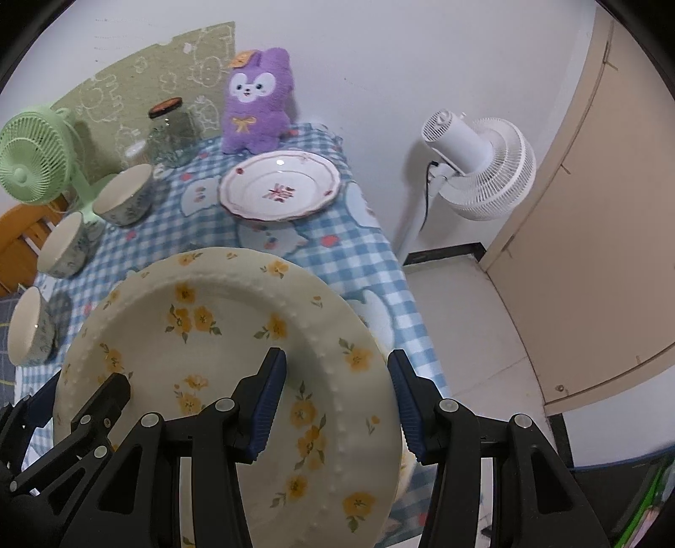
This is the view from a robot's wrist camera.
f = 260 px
the surface at (279, 407) distance from viewpoint - 120 millimetres
the surface at (155, 379) observed depth - 124 millimetres
distance camera to the surface at (373, 131) - 574 millimetres
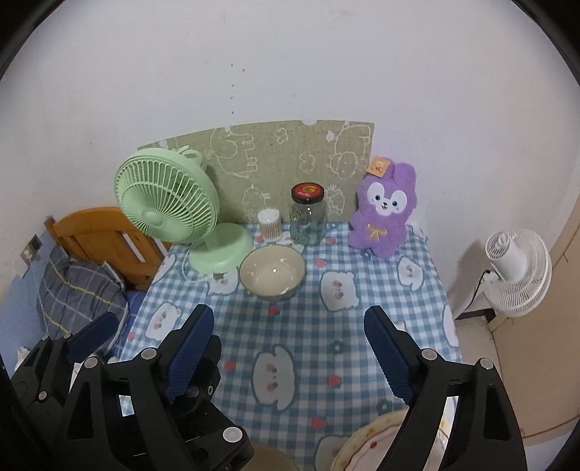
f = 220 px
the surface at (291, 416) distance from viewpoint - 284 millimetres
the surface at (447, 98) observed depth - 312 millimetres
distance camera to the surface at (402, 158) - 444 millimetres
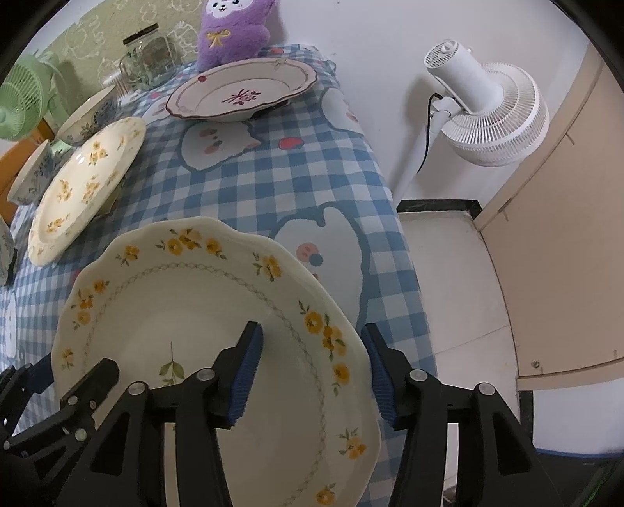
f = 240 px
the surface at (356, 158) distance from viewpoint - 188 millimetres
the surface at (337, 289) observed depth - 144 millimetres
distance camera to the surface at (451, 296) - 901 millimetres
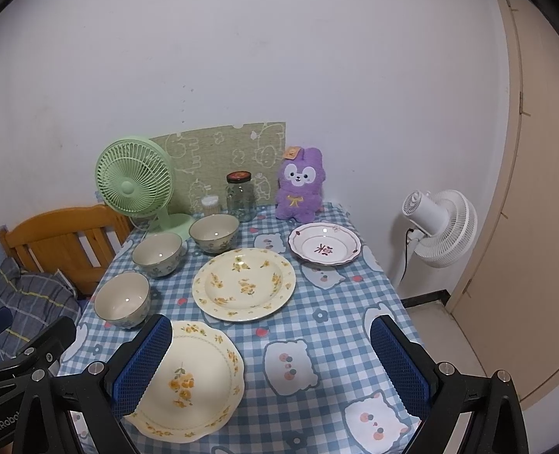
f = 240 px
the surface at (254, 253) distance from viewpoint - 535 millimetres
the surface at (383, 223) observed depth - 899 millimetres
distance camera to the surface at (326, 56) - 567 millimetres
